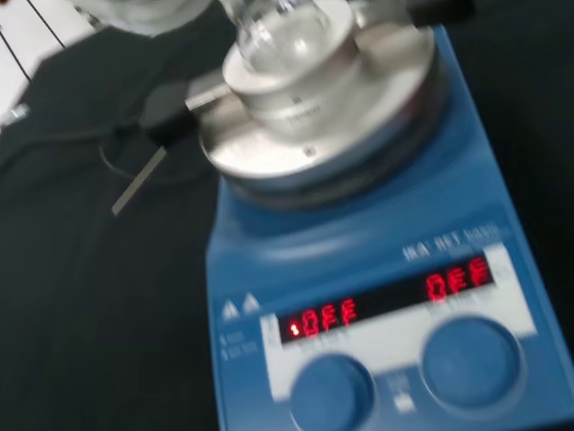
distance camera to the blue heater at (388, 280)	28 cm.
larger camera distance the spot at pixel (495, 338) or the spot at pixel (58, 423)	The spot at pixel (58, 423).
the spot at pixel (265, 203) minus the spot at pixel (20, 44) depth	-248 cm.
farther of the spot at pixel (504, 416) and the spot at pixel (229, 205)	The spot at pixel (229, 205).
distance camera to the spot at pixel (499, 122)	38 cm.
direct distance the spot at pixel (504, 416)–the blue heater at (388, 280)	7 cm.
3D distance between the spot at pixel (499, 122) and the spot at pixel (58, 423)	34 cm.
